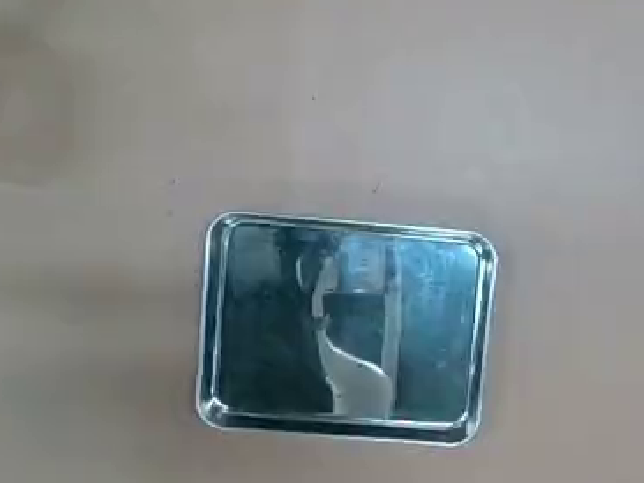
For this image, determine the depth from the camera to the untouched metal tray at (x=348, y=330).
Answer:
About 25.3 inches.
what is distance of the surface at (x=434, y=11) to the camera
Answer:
Approximately 24.5 inches.
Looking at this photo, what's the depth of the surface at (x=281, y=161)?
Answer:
About 25.3 inches from the camera.
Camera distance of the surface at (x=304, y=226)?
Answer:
25.1 inches or so.
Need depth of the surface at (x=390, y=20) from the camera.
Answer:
That's 24.6 inches.
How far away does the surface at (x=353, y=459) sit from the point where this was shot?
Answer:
I'd estimate 25.8 inches.
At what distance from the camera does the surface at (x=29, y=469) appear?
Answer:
I'd say 26.8 inches.
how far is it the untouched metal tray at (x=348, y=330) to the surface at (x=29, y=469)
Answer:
They're about 13.0 inches apart.
